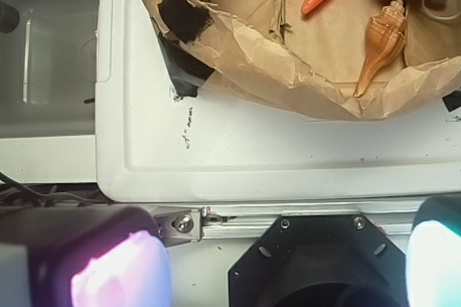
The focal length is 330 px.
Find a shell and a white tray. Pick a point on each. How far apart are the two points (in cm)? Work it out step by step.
Shell: pixel (386, 40), depth ≈ 25.5 cm
White tray: pixel (213, 146), depth ≈ 28.2 cm
Difference across the image ≈ 16.2 cm
Depth difference = 28.2 − 25.5 = 2.7 cm
Total distance = √(difference across the image² + depth difference²) = √(16.2² + 2.7²) = 16.4 cm
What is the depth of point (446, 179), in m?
0.27
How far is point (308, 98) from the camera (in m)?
0.17
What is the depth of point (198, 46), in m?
0.18
